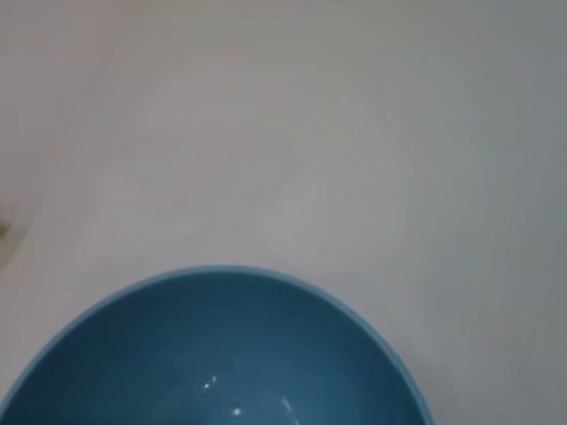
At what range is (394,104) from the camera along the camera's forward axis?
0.34 m

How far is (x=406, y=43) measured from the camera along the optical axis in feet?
1.22

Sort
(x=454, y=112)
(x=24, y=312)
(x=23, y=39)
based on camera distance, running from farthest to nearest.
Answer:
(x=23, y=39)
(x=454, y=112)
(x=24, y=312)

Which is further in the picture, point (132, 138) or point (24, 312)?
point (132, 138)

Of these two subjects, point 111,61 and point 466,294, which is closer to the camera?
point 466,294

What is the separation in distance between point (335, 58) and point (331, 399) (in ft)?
0.78

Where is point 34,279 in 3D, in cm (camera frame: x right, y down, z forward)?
(-13.6, 3.5, 28.9)

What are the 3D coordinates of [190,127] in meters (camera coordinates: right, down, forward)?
(-0.064, -0.055, 0.343)

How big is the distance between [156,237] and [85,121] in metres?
0.11

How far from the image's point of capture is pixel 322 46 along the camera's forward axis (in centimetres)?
37.8

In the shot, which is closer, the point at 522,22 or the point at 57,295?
the point at 57,295

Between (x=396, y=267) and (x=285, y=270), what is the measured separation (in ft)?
0.19

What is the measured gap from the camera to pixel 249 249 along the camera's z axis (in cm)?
28.8

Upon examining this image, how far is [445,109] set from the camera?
1.099ft

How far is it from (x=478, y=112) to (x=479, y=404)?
177mm

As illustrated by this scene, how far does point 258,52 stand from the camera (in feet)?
1.25

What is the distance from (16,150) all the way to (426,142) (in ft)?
0.84

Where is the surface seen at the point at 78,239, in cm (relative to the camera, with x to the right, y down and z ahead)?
(-11.8, 1.4, 30.1)

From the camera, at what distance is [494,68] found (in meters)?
0.35

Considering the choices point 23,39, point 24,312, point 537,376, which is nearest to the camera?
point 537,376

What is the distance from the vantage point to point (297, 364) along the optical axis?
8.96 inches

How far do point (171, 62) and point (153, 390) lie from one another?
0.24m

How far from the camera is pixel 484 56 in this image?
35.9cm
